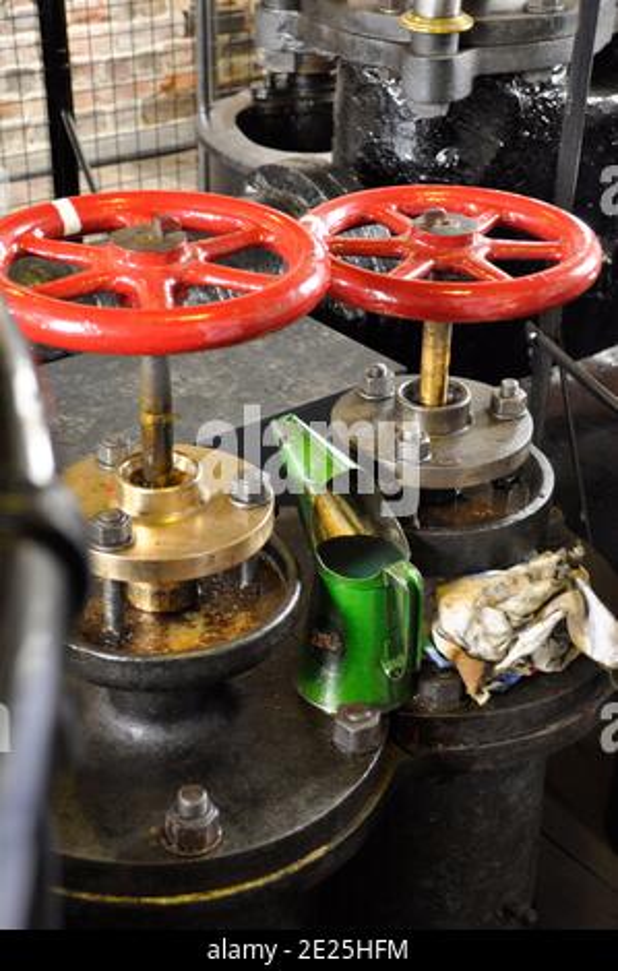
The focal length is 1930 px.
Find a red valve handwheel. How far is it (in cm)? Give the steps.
Pixel: (455, 253)
Opposite edges: (304, 224), (600, 263)
Size in the image = √((600 − 304)² + (263 − 224)²) = 299 px
True size ≈ 32.4 cm
Distance = focal length × true size / size in the image = 1930 × 32.4 / 299 = 209.1 cm
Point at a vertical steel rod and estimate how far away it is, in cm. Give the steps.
Pixel: (156, 422)
Opposite edges: (156, 358), (158, 486)
Size in the image = √((158 − 156)² + (486 − 358)²) = 128 px
True size ≈ 12.6 cm
Distance = focal length × true size / size in the image = 1930 × 12.6 / 128 = 190.0 cm
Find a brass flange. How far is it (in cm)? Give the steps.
Pixel: (174, 517)
Opposite edges: (81, 509), (271, 527)
Size in the image = √((271 − 81)² + (527 − 509)²) = 191 px
True size ≈ 18.8 cm
Distance = focal length × true size / size in the image = 1930 × 18.8 / 191 = 190.0 cm
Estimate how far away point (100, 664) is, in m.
1.831
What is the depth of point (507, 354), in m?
2.776
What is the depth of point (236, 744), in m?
1.923
